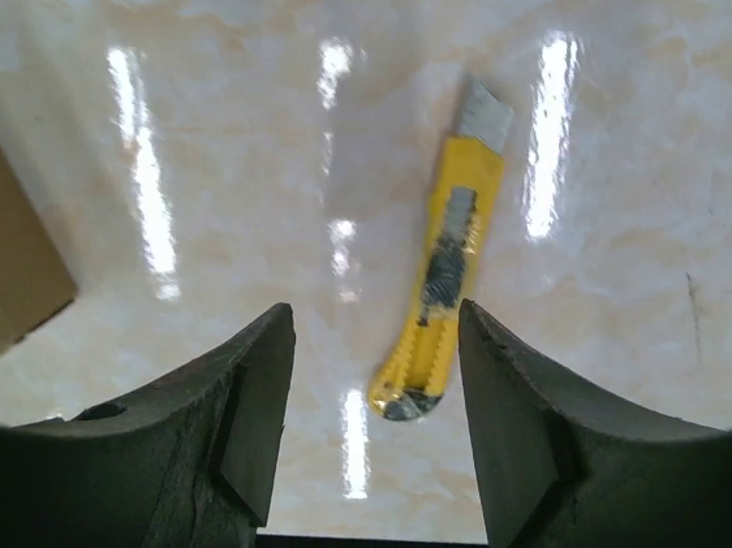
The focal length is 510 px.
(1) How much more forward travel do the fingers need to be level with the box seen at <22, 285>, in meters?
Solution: It's 0.033 meters.
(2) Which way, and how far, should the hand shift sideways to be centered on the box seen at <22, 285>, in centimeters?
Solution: About 13.8 centimeters to the left, I think.
